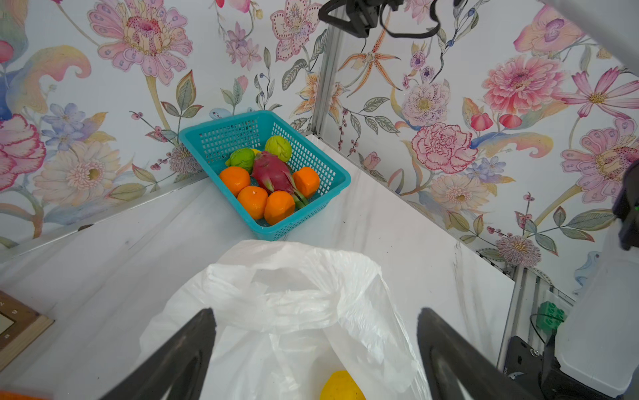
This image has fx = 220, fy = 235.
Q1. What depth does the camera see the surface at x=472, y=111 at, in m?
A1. Roughly 0.530 meters.

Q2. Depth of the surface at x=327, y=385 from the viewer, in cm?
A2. Roughly 30.6 centimeters.

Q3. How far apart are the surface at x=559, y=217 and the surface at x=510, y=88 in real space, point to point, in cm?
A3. Roughly 28.8 centimeters.

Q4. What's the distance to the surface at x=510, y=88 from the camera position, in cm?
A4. Roughly 47.0 centimeters.

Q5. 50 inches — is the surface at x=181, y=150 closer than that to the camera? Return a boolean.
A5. True

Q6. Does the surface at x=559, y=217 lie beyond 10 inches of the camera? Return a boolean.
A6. True

